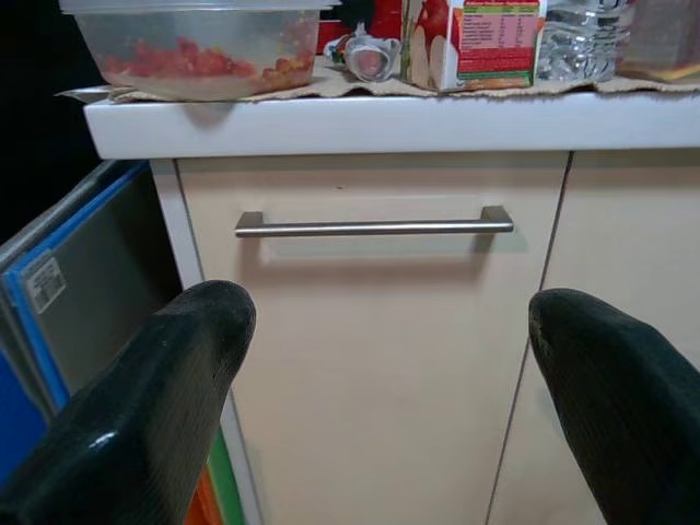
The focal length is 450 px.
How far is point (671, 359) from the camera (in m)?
0.066
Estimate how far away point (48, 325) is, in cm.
28.4
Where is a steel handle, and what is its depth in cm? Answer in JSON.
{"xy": [372, 229], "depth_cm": 32.2}
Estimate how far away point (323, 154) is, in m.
0.317
